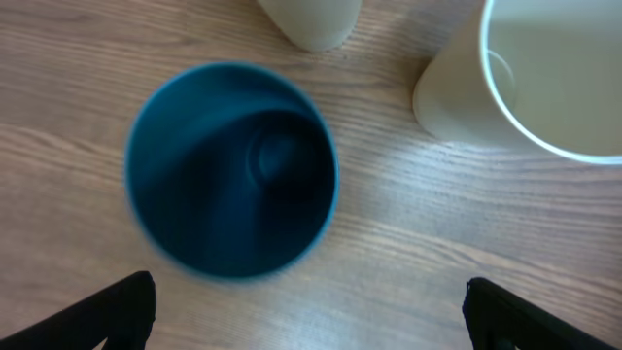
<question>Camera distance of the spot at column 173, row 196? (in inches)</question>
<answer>Approximately 6.4 in.</answer>
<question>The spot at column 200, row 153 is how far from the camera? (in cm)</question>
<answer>Approximately 19.4 cm.</answer>
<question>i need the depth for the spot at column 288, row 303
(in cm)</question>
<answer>Approximately 30.5 cm.</answer>
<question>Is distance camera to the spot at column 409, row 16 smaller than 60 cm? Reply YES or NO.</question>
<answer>YES.</answer>
